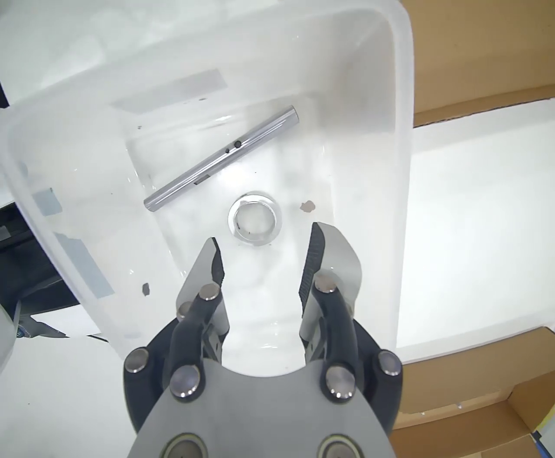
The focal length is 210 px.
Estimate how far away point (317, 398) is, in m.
0.053
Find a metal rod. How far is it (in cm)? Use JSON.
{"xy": [223, 158], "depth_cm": 18.0}
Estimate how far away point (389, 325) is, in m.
0.263
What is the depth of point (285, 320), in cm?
25.9
